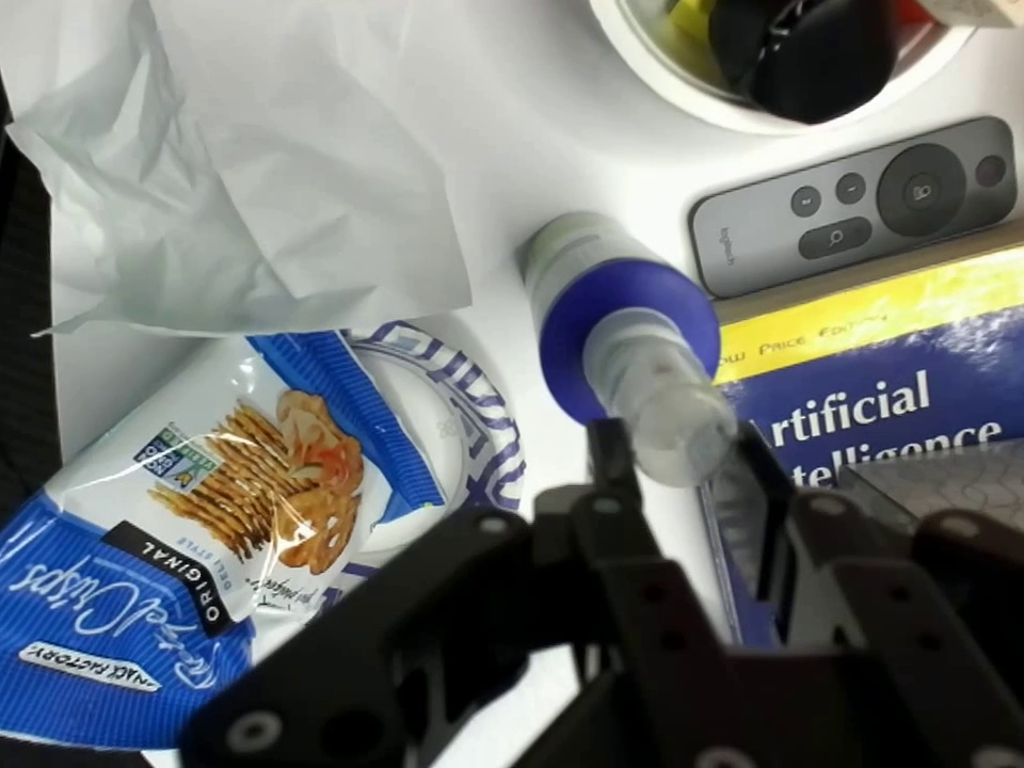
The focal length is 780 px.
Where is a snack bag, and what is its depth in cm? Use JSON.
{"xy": [191, 533], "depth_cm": 29.4}
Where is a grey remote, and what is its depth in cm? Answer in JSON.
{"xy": [858, 208], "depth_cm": 33.5}
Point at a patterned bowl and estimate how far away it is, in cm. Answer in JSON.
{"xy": [490, 427], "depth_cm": 32.4}
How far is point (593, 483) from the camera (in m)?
0.143
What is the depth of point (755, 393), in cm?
32.0
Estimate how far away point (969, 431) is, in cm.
33.1
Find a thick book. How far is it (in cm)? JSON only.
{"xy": [863, 388], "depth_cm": 32.2}
